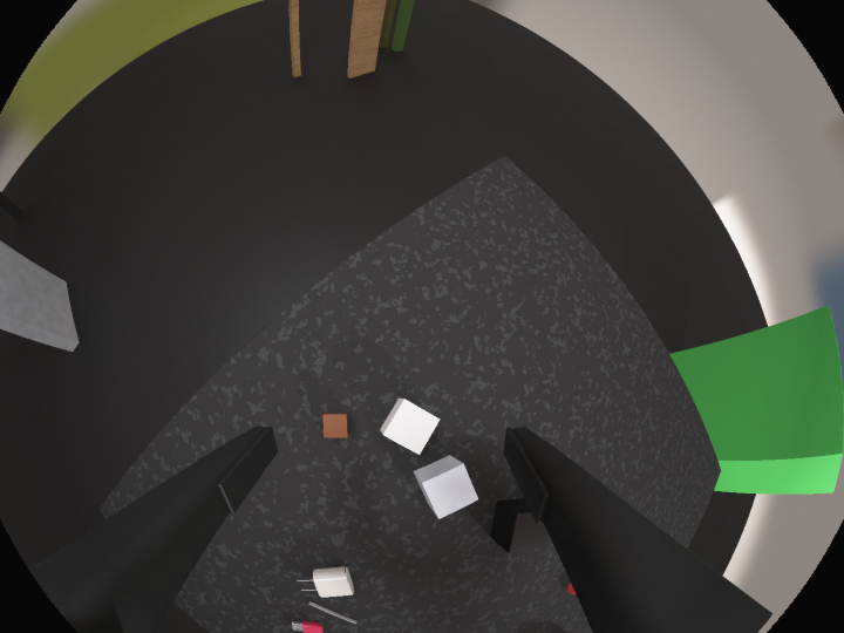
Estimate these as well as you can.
gripper proximity winner the plug @ 310,625 vs the cube @ 335,426	the cube
Own-frame vertical end effector shift toward the cube @ 517,526	down
offset to the cube @ 446,485, gripper frame	35 mm right, 102 mm down and 90 mm forward
the driver bit @ 332,612 up/down from approach axis (gripper frame)	258 mm down
the driver bit @ 332,612 side relative to gripper (left/right)	left
Wrist-cam up/down from the gripper's centerline toward the charger @ 329,582	down
forward distance from the fingertips along the gripper's axis to the charger @ 329,582	43 mm
the spot at 196,447 up/down offset (gripper frame)	88 mm down
